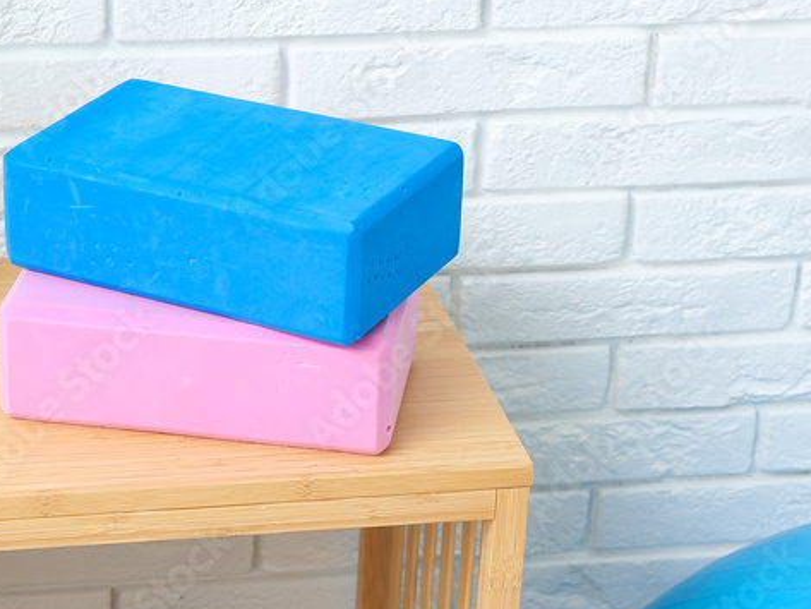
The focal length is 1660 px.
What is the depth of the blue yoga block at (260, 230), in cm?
107.4
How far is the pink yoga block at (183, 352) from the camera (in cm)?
107.9
